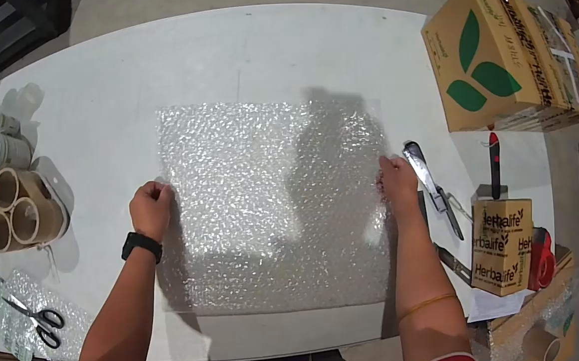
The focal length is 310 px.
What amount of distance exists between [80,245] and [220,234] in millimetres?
313

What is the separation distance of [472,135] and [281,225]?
497mm

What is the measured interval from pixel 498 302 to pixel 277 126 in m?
0.661

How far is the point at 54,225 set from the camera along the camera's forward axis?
0.469m

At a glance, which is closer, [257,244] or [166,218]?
[166,218]

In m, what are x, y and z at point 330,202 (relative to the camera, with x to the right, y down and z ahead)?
(0.075, 0.041, 0.565)

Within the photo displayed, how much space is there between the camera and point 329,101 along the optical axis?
59.8 cm

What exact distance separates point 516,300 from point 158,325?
871mm

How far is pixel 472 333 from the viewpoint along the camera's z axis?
0.685m

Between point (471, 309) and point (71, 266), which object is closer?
point (71, 266)

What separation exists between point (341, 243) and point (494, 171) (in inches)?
17.09

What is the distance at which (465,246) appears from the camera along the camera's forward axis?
59.3cm

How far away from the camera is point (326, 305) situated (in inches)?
21.12

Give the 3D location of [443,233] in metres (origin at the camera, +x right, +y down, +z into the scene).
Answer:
(0.331, 0.103, 0.589)

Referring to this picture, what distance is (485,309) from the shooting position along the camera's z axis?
57.9 cm

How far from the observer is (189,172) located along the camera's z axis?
54.3 cm

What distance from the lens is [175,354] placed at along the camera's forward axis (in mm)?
509

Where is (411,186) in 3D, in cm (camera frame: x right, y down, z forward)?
(20.7, 0.5, 49.2)

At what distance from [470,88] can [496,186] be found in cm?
25.9

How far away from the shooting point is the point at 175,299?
0.514 meters
